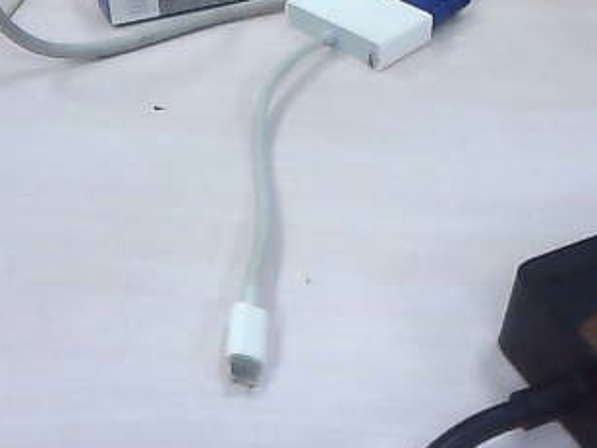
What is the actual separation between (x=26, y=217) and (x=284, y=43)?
0.514ft

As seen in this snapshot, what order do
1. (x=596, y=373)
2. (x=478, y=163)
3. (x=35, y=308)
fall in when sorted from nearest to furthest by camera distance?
(x=596, y=373), (x=35, y=308), (x=478, y=163)

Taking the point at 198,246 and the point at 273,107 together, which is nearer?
the point at 198,246

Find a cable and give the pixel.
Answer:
(360, 22)

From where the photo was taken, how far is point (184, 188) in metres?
0.332

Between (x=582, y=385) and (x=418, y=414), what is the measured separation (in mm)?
47

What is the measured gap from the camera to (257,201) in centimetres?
32.4

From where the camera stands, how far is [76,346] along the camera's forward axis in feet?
0.897

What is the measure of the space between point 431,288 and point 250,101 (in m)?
0.131

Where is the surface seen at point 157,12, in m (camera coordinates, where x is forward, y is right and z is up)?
(0.433, -0.070, 0.106)

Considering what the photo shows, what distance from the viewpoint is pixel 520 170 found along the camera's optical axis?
1.118 feet

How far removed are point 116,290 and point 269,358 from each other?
0.189ft

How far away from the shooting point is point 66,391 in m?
0.261

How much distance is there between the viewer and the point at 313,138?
356 mm

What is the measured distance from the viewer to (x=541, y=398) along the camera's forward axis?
236 millimetres

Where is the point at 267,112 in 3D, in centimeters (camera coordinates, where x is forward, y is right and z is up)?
(37.1, -1.3, 4.7)

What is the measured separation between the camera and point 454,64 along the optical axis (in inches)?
15.76

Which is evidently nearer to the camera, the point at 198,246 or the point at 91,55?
the point at 198,246
